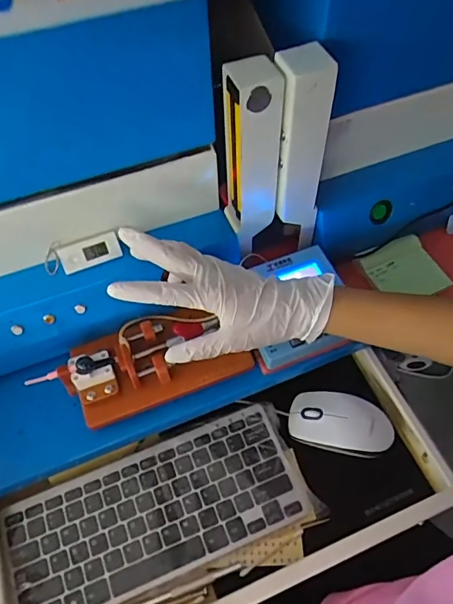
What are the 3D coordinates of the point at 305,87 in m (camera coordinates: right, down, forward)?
(0.057, -0.155, 0.336)

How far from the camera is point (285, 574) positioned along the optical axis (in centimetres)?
40.0

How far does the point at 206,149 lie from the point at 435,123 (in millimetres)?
250

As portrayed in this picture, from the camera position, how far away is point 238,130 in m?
0.371

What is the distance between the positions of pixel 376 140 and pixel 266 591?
429mm

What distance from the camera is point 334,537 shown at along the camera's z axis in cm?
44.3

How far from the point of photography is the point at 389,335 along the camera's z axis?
1.342 ft

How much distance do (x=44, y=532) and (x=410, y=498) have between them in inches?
14.06

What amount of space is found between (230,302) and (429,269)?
0.246m

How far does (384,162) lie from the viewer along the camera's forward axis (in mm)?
500

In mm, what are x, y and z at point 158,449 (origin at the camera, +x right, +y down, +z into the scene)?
(-70, 151, 477)

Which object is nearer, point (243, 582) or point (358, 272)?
point (243, 582)

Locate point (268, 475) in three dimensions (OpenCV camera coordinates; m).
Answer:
(0.043, 0.175, 0.466)

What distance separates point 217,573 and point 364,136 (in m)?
0.440

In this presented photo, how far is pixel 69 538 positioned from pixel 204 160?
377 mm

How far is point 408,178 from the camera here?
496 mm

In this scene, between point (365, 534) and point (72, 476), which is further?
point (72, 476)

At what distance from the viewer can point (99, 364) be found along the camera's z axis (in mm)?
431

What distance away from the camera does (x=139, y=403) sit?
0.436 meters

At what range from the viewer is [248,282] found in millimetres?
415

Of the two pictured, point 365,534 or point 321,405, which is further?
point 321,405

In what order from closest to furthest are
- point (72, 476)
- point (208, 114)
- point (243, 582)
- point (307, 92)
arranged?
point (307, 92) < point (208, 114) < point (243, 582) < point (72, 476)

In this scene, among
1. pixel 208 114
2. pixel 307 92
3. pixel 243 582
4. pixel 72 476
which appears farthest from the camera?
pixel 72 476
